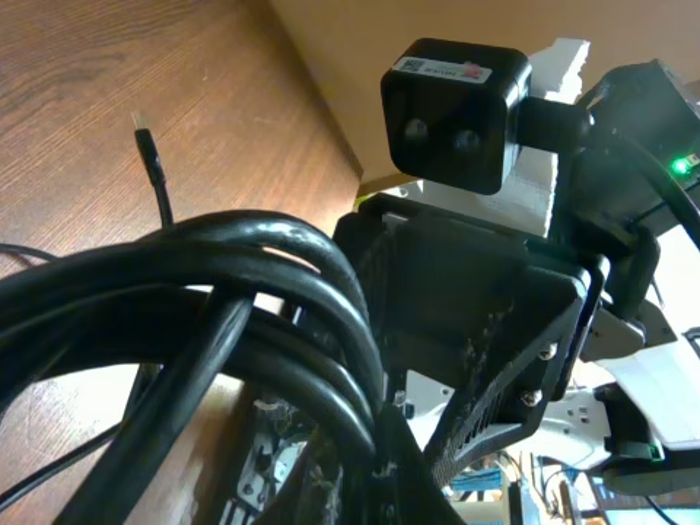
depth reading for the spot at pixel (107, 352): 70 mm
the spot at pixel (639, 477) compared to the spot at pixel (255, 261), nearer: the spot at pixel (255, 261)
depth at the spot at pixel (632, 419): 416 mm
